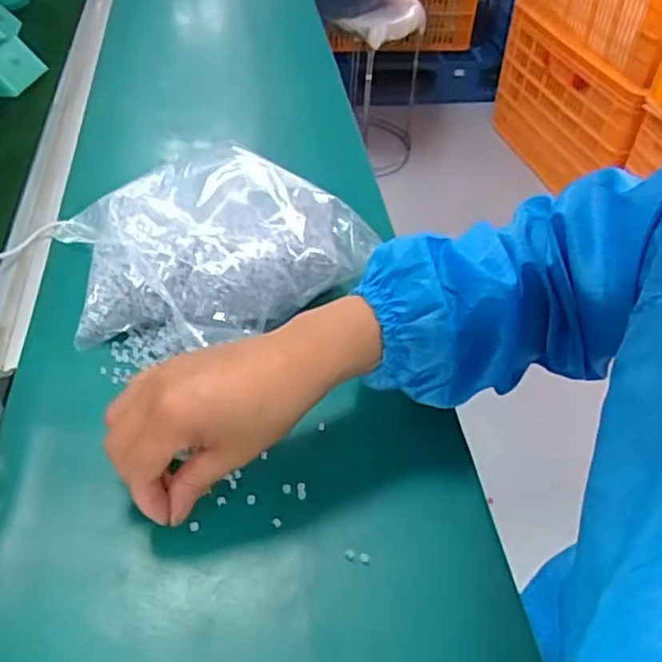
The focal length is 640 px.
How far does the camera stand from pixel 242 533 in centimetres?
36.9

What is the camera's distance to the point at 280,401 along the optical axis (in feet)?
1.135

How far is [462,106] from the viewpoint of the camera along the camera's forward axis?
2329 mm

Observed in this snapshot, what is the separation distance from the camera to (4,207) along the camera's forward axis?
0.661 meters

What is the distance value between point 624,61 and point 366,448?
60.72 inches

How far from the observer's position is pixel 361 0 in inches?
67.25

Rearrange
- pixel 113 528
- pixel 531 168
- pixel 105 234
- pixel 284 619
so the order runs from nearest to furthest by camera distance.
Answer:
pixel 284 619
pixel 113 528
pixel 105 234
pixel 531 168

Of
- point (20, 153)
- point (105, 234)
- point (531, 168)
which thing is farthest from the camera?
point (531, 168)

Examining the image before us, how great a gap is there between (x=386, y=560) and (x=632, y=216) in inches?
9.05

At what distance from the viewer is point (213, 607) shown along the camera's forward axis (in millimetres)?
341

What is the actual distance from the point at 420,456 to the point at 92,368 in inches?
9.38

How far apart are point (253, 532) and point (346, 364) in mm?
113

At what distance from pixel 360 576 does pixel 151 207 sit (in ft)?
1.065

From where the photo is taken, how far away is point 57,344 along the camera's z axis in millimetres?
469

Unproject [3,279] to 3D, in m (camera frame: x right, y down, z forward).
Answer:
(-0.268, -0.042, 0.520)

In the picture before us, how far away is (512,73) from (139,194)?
1.828 metres

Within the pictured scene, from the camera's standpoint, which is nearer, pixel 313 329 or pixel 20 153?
pixel 313 329

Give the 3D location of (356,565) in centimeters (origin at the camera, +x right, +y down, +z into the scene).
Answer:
(1.4, 13.2, 35.9)

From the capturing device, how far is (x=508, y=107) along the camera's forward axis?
6.877 ft

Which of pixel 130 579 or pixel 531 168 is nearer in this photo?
pixel 130 579

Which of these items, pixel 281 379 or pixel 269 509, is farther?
pixel 269 509

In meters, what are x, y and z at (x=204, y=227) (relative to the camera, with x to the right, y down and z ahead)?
(-0.097, -0.079, 0.486)

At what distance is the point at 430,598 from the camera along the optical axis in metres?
0.348
